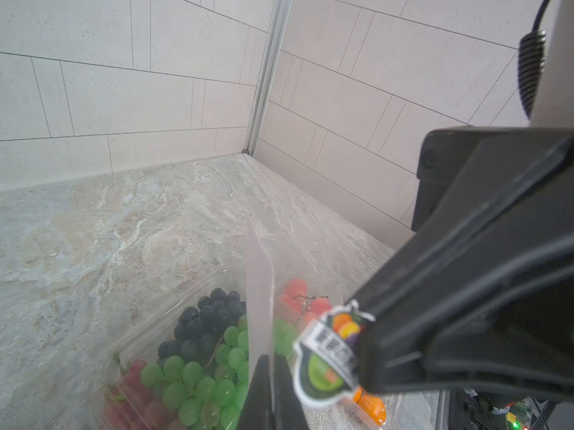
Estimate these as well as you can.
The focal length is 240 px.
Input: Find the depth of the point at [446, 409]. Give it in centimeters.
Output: approx. 33.7 cm
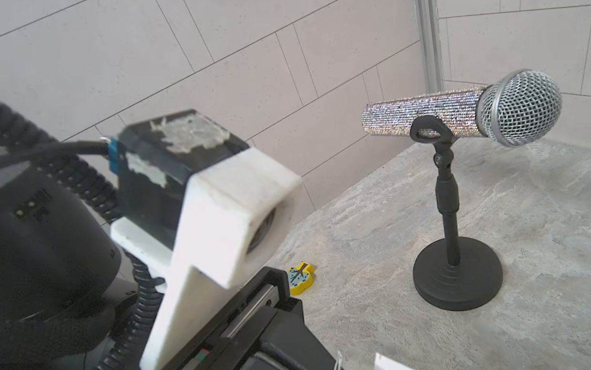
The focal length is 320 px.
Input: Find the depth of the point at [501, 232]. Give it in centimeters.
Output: approx. 43.2 cm
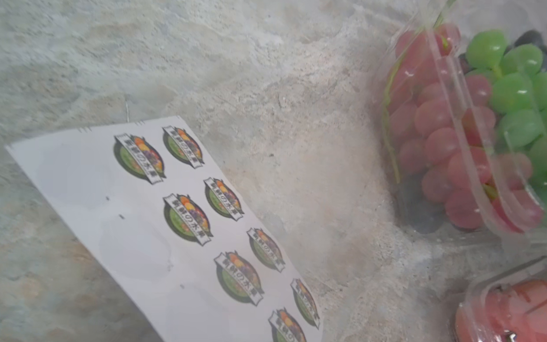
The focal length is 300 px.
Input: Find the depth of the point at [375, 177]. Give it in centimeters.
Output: approx. 18.4 cm
